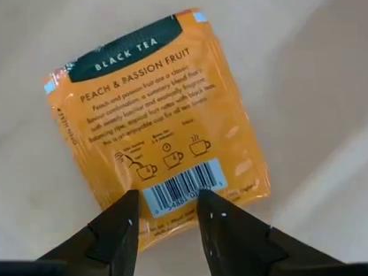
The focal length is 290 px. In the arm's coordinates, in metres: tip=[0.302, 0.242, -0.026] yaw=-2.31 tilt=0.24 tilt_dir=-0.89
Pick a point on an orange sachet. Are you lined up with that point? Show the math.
Orange sachet: at (156, 125)
Spot straight below the gripper: (172, 204)
Gap right in the picture ≈ -0.007 m
Gap up in the picture ≈ 0.030 m
Picture right, in the arm's axes = (cos(yaw), sin(yaw)) = (cos(-2.31), sin(-2.31)) = (-0.674, -0.739)
Picture up, in the arm's axes = (-sin(yaw), cos(yaw)) = (0.739, -0.674)
Move = gap right × picture right + gap up × picture up = -0.007 × (-0.674, -0.739) + 0.030 × (0.739, -0.674) = (0.027, -0.015) m
Target = tip + move = (0.302, 0.242) + (0.027, -0.015) = (0.329, 0.227) m
Distance to move = √(0.027² + (-0.015)²) = 0.031 m
Lined up (within 0.02 m)? 0.031 ≥ 0.02, so no
